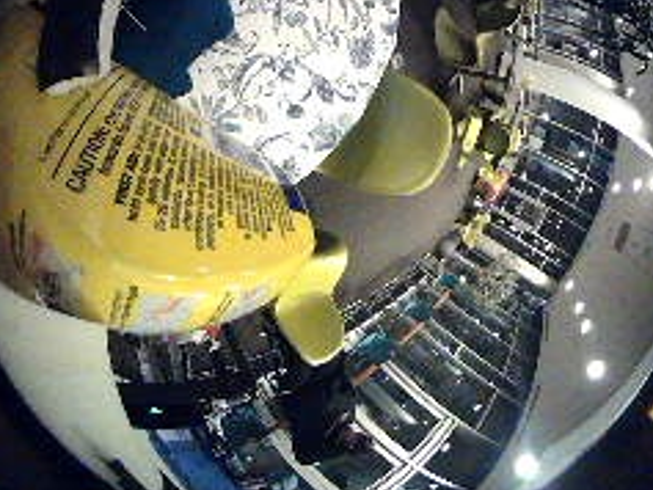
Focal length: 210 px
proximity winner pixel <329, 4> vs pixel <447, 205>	Pixel <329, 4>
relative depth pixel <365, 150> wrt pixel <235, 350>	-327mm
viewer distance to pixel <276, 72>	246mm
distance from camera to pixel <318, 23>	212mm
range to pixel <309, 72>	272mm
